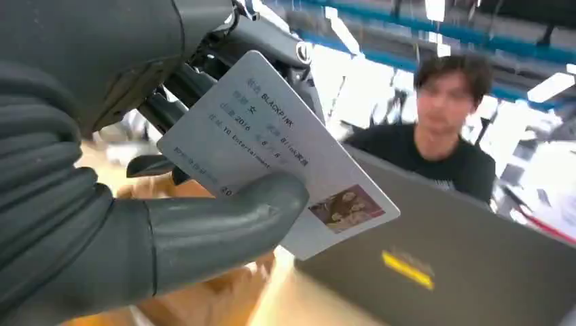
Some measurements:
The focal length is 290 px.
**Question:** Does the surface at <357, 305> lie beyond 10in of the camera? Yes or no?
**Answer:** yes

